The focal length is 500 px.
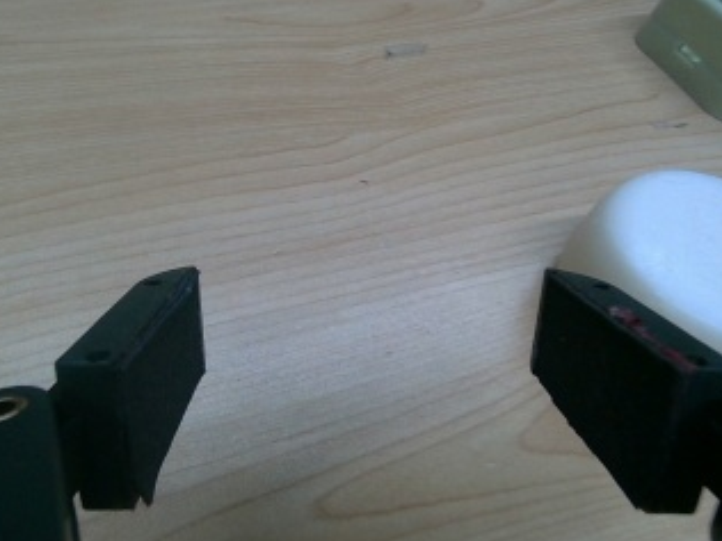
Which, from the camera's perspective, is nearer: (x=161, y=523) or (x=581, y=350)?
(x=581, y=350)

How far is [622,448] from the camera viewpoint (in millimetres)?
76

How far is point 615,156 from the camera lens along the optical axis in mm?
219

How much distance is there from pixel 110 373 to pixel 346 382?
0.298 ft

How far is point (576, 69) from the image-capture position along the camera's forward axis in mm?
253

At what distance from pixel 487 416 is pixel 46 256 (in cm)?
14.6

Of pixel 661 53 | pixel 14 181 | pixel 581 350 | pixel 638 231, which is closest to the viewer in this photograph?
pixel 581 350

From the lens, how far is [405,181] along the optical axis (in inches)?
7.64

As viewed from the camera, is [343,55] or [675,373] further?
[343,55]

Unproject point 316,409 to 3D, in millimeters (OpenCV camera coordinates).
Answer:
(-13, 39, 139)

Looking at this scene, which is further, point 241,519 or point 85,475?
point 241,519

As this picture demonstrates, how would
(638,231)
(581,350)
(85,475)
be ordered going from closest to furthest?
(85,475), (581,350), (638,231)

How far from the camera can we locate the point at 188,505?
120 mm

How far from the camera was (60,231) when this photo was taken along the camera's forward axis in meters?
0.159

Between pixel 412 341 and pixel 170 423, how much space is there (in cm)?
9.2

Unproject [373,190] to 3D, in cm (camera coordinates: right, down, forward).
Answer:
(0.4, -3.0, 18.9)

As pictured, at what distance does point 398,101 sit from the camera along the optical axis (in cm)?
22.1

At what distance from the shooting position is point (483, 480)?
135 millimetres

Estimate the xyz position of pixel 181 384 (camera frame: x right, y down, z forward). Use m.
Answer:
(-0.030, 0.019, 0.080)

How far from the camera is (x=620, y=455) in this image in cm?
7.6

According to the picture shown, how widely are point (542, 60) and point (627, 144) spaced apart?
64mm

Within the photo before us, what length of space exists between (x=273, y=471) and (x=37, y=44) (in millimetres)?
214

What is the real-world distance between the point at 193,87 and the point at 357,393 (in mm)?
150
